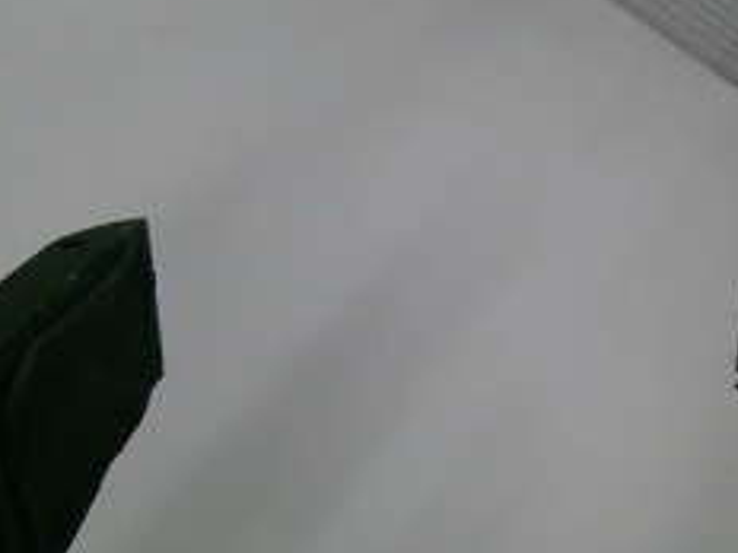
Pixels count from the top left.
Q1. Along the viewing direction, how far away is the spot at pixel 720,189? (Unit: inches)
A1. 12.2 in

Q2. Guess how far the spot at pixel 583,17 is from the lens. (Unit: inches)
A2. 13.4 in

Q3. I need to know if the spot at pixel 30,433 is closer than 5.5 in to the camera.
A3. Yes

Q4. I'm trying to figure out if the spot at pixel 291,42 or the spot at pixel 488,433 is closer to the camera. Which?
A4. The spot at pixel 488,433

